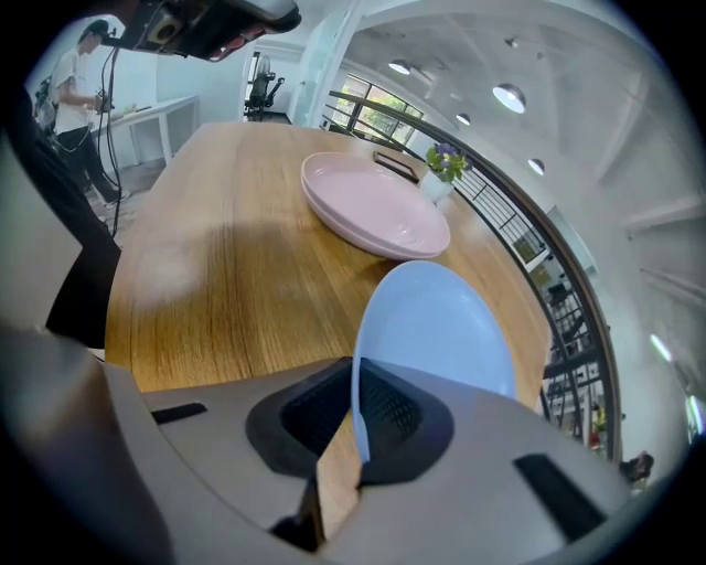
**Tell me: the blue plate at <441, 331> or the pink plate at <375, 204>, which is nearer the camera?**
Pretty sure it's the blue plate.

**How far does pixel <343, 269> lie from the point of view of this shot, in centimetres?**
It's roughly 17.7 centimetres from the lens.

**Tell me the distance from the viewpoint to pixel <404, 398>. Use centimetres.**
6.5 centimetres, roughly.

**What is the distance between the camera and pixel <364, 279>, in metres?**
Around 0.180 metres.

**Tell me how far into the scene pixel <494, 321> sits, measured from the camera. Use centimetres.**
That's 18.1 centimetres.

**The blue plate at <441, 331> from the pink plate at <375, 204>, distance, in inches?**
Roughly 8.7 inches.

